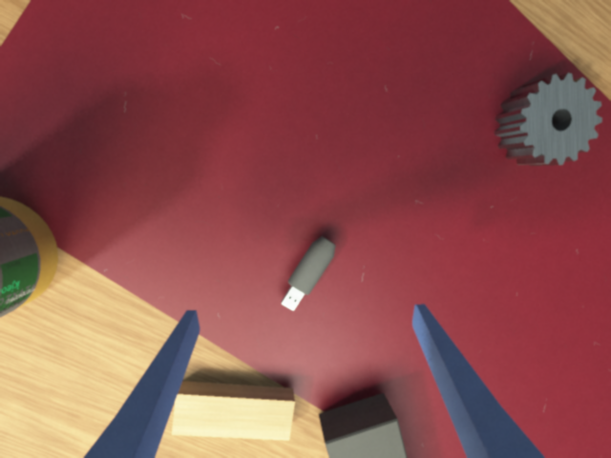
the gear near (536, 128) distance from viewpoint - 19cm
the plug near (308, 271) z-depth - 19cm
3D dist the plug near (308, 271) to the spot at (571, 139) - 16cm
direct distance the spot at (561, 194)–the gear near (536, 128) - 6cm
